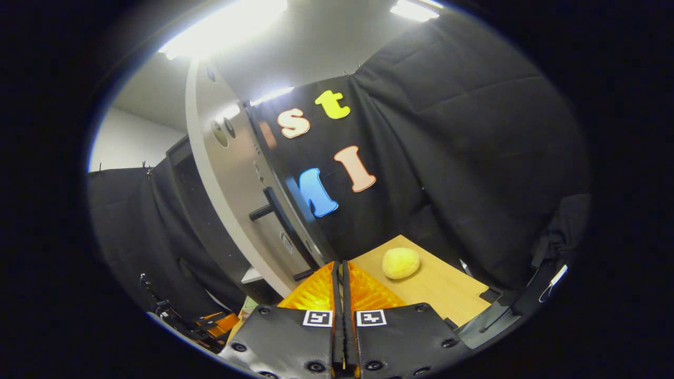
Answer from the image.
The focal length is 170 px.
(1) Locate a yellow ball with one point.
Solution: x=400, y=262
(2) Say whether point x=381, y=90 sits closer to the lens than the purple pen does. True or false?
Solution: not in this picture
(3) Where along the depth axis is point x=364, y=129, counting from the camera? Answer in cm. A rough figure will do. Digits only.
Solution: 106
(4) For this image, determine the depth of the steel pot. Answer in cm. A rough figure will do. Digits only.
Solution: steel pot not found
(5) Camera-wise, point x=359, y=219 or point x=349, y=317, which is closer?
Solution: point x=349, y=317
